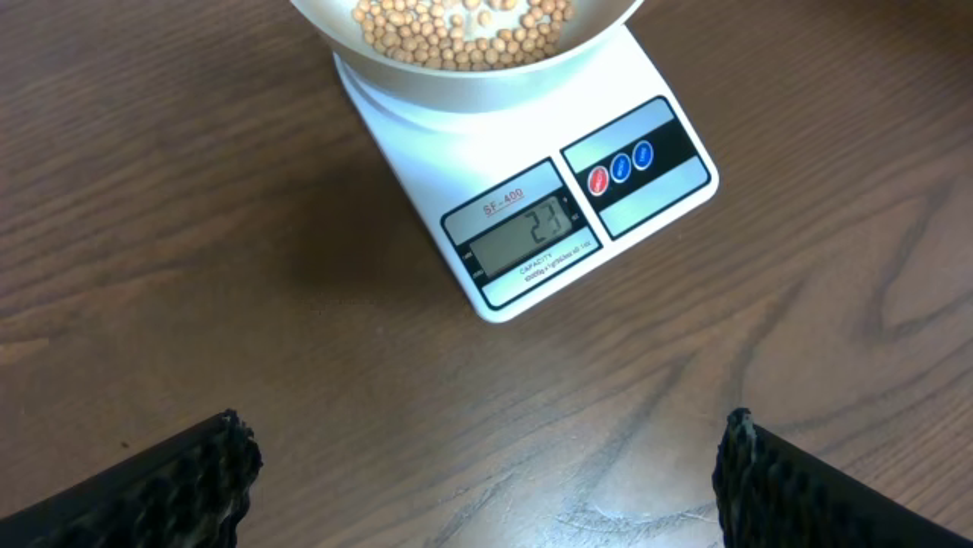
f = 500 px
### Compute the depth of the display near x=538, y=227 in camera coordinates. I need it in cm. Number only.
25.4

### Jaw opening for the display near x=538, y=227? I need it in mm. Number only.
19

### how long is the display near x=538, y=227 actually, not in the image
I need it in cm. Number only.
5.1

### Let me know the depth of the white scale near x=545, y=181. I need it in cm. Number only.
25.6

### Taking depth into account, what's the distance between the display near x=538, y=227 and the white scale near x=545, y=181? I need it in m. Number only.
0.024

